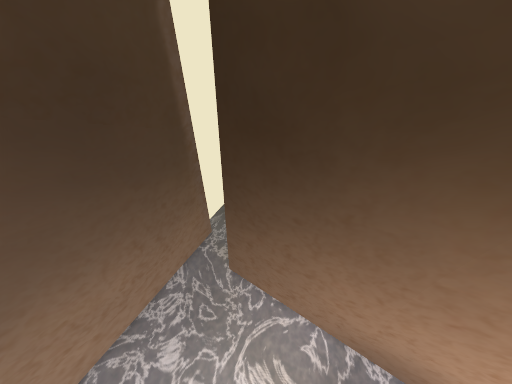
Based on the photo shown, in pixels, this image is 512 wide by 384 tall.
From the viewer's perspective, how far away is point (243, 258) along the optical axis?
1386 millimetres

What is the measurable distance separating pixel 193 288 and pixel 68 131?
4.602ft

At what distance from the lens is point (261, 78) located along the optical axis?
1.675 feet

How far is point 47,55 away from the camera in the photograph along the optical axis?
1.710ft

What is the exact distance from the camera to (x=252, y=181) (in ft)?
2.609

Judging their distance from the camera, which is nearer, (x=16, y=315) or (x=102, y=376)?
(x=16, y=315)

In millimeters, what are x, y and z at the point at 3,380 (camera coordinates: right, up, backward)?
(-1049, -783, -778)

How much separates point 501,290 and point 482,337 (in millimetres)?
308

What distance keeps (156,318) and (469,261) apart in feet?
5.909

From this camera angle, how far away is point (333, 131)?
50.0 centimetres

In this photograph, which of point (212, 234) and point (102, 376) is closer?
point (102, 376)

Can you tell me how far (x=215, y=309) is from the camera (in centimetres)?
149.5

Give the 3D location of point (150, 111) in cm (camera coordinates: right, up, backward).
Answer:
(-47.6, 36.3, -84.5)

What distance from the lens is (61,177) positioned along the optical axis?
2.176 ft

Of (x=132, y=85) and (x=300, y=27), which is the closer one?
(x=300, y=27)

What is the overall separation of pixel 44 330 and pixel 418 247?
5.071ft

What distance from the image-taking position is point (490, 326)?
2.062ft

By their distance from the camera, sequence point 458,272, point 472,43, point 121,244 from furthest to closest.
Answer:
point 121,244 → point 458,272 → point 472,43

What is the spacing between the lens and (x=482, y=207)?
1.424ft

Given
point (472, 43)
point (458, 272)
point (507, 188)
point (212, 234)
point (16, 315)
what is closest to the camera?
point (472, 43)

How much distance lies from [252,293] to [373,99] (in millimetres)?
1617

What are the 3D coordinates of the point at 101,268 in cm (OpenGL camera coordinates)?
(-79.8, -39.5, -96.7)

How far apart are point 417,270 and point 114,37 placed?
4.248 ft
